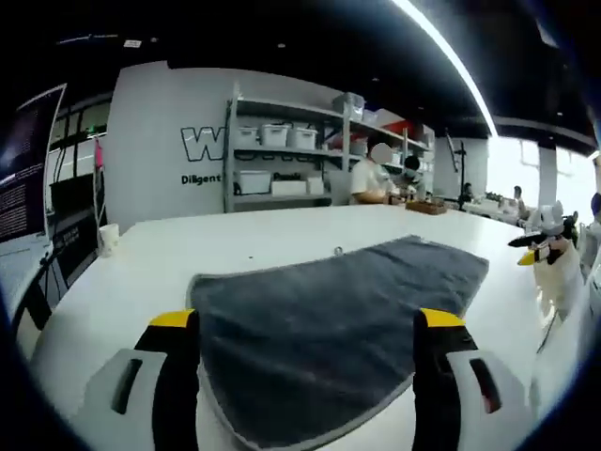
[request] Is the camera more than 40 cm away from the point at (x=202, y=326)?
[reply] Nope.
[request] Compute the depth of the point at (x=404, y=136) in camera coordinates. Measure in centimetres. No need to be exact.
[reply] 317 cm.
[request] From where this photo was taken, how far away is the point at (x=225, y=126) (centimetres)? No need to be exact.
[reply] 227 cm.
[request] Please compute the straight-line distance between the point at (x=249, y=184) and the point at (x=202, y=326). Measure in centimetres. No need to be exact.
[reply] 221 cm.
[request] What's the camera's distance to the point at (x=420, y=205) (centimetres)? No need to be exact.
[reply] 126 cm.
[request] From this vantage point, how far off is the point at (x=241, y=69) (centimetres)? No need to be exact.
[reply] 213 cm.
